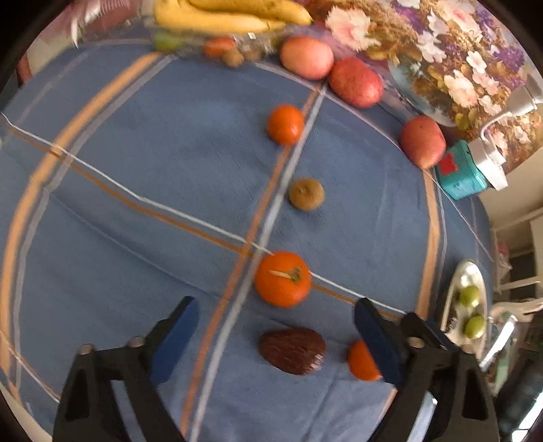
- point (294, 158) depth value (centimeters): 17.7
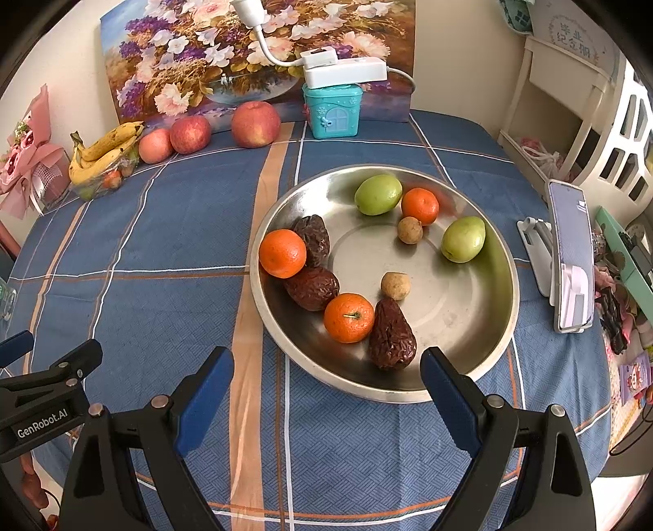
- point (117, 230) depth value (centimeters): 26.6
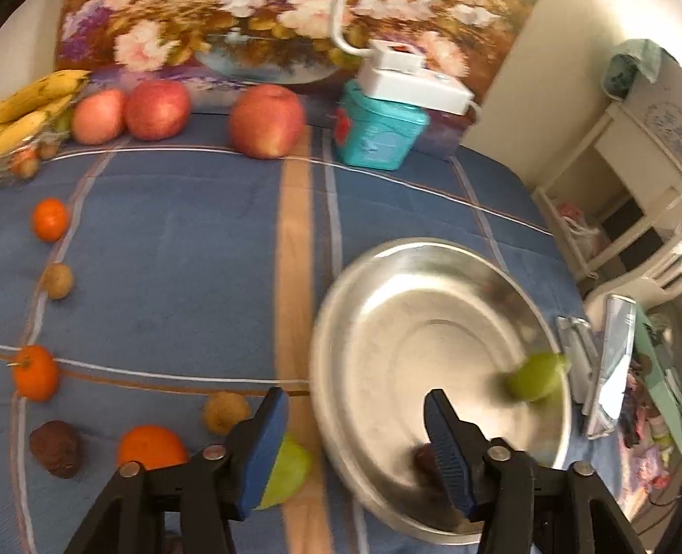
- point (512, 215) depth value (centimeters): 39.2
